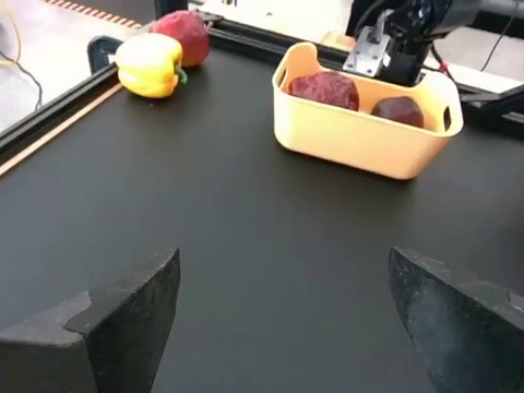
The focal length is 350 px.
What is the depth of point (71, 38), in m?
2.348
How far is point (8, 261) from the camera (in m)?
0.298
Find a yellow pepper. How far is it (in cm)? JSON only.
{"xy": [151, 66], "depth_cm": 43.7}
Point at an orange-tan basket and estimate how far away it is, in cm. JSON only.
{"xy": [367, 120], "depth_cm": 36.5}
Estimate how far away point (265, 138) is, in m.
0.443
